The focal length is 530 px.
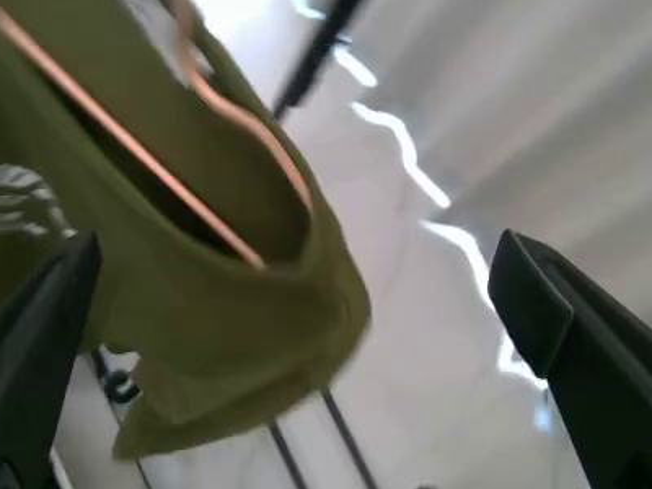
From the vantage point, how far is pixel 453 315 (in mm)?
1403

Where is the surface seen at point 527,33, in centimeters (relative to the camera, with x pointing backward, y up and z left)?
(-124.0, 46.6, -43.7)

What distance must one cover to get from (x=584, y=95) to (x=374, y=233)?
0.549 meters

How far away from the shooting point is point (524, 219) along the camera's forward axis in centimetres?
137.6

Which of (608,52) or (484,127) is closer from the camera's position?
(608,52)

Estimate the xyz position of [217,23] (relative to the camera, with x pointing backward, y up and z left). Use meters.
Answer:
(-1.502, 0.634, 0.314)

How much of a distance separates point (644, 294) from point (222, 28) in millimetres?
1240

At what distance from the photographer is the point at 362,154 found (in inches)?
59.94

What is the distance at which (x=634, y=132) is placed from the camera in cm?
112.4

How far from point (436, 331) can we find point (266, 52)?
90.9 cm

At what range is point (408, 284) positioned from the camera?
4.538ft

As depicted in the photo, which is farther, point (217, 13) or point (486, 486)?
point (217, 13)

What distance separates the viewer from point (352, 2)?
68.2cm

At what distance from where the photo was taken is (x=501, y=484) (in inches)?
49.28

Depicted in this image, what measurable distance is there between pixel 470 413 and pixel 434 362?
0.143 metres

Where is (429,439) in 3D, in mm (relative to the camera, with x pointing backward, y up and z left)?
(-1221, -441, -230)

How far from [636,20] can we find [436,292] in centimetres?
70.3

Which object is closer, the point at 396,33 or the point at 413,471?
the point at 413,471

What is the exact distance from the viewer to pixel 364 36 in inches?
63.57

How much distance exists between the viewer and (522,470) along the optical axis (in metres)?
1.292

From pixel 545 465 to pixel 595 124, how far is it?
0.794 metres
